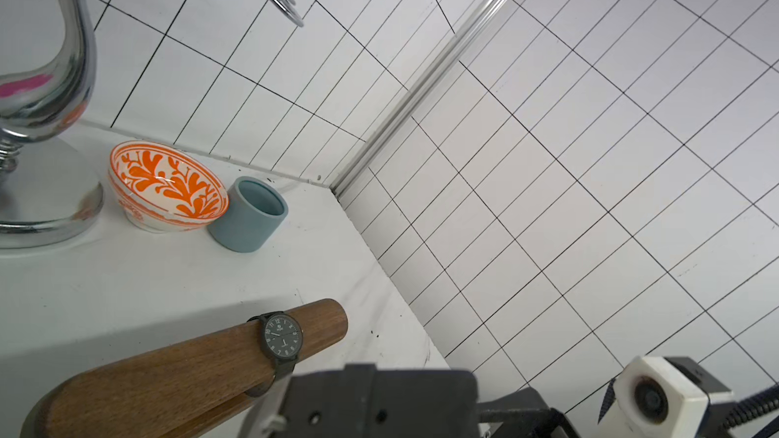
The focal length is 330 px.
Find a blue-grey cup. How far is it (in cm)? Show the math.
Location: (251, 223)
Edges: (223, 245), (270, 186)
Apparent size = sqrt((270 - 223)**2 + (245 - 186)**2) = 75 px
Actual size ~ 9.9 cm
Depth = focal length * actual size / apparent size = 330 * 9.9 / 75 = 43.6 cm
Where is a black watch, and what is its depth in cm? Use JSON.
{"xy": [281, 332], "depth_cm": 30.3}
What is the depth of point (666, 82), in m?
0.632
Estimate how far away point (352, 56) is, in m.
0.637
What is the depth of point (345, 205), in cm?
89.9
